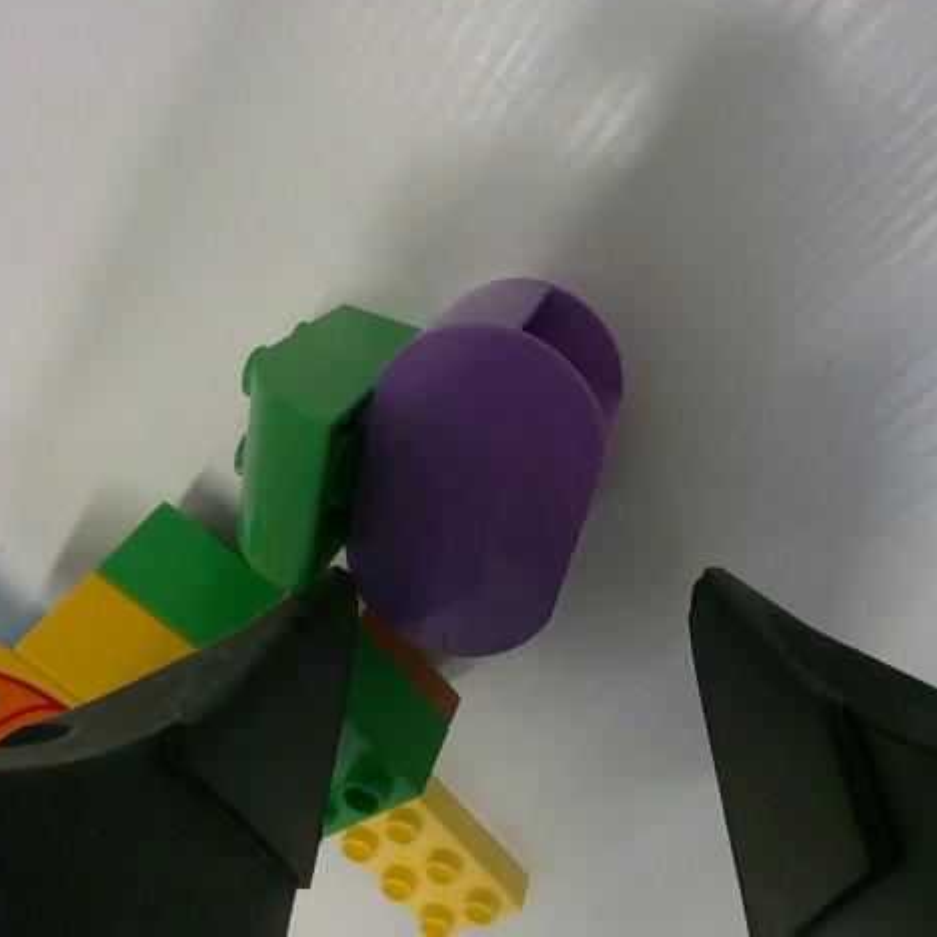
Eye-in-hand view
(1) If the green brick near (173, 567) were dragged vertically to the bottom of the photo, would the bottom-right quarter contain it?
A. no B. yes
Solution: A.
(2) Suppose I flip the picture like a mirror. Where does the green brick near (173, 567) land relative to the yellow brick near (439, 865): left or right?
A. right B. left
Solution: A.
